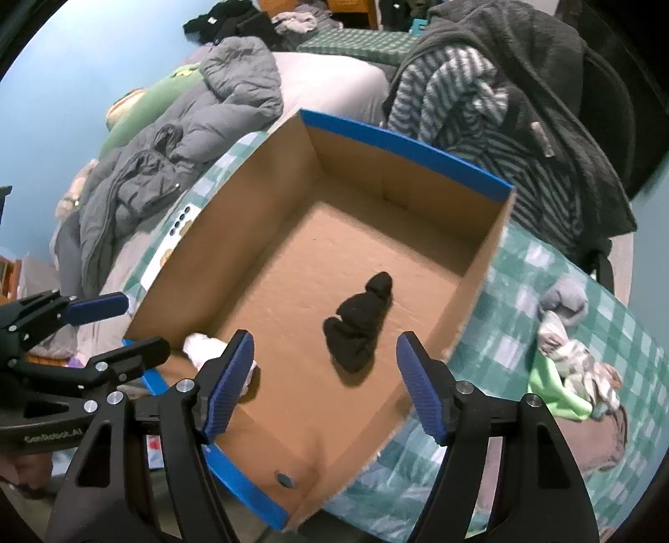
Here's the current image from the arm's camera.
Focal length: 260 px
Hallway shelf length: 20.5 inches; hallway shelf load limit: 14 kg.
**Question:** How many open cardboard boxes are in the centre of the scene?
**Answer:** One

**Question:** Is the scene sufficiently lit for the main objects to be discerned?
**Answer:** Yes, adequately lit

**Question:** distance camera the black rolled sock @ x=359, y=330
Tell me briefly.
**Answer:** Roughly 22.2 centimeters.

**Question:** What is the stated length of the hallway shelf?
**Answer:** 20.5 inches

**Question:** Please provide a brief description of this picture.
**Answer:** Robotic gripper arms are positioned over an open cardboard box holding small bundles of fabric, with a checked cloth, bedding and clothing around it.

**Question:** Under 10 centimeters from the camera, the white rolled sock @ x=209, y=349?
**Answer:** no

